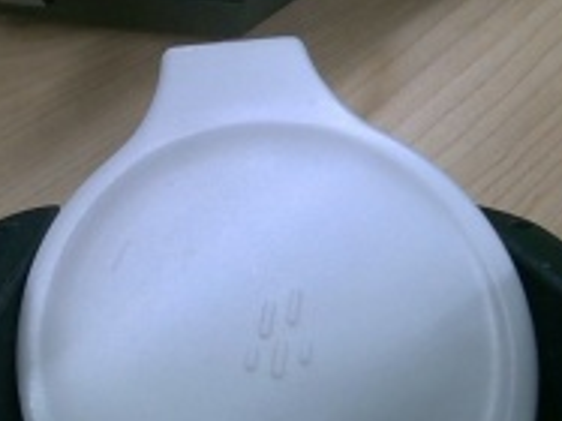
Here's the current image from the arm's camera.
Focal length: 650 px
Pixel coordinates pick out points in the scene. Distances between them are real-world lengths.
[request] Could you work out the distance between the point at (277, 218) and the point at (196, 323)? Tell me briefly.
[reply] Roughly 1.7 cm in a straight line.
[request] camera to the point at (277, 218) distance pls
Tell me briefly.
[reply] Somewhere near 8.4 cm.
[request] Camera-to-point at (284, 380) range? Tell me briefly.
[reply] Maybe 7.6 cm.
